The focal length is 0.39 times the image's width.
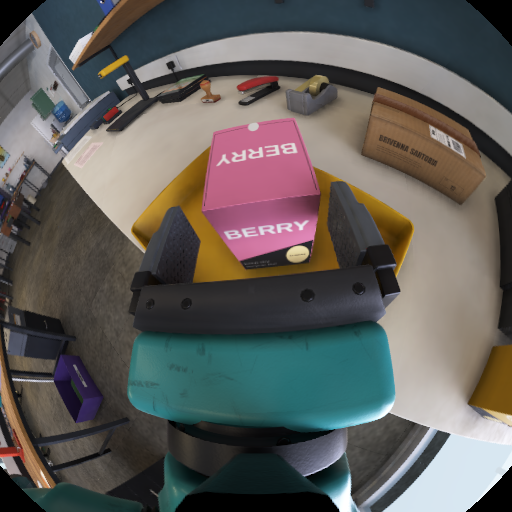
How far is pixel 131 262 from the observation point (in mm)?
1404

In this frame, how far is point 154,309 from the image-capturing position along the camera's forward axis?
0.070 metres

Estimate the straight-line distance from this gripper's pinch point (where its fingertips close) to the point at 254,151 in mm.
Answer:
56

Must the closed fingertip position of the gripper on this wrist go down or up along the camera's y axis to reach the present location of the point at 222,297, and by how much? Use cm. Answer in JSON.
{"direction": "down", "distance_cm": 4.2}

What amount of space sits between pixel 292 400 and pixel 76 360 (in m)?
2.143

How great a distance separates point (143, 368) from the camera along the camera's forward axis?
2.18 inches

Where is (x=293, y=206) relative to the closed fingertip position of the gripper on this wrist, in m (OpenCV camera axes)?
(0.024, -0.005, 0.000)

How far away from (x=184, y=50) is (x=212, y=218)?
36.30 inches

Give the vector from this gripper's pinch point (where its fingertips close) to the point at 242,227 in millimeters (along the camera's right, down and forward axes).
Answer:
(-11, 6, 23)

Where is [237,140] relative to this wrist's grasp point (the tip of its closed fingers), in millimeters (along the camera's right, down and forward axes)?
(-17, -72, 24)

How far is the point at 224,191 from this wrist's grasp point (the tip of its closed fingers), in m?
0.028

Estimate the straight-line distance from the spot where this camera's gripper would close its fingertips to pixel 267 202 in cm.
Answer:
1.0

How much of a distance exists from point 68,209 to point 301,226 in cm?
368.6

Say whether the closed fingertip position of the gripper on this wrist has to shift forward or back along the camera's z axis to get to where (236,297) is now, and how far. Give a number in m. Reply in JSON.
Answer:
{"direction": "back", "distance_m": 0.061}

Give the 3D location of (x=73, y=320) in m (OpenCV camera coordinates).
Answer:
(-1.836, 0.649, 1.333)

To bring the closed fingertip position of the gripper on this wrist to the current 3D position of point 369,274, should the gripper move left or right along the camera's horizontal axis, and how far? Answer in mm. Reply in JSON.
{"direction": "right", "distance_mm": 39}

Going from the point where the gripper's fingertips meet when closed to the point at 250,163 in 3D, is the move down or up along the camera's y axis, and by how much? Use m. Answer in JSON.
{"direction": "up", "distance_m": 0.041}

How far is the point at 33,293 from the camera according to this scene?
1.703 metres

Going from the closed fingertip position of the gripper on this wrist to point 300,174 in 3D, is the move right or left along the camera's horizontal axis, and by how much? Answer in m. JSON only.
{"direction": "right", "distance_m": 0.030}

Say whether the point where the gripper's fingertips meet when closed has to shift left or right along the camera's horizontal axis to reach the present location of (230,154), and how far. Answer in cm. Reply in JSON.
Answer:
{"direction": "left", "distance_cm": 2.1}
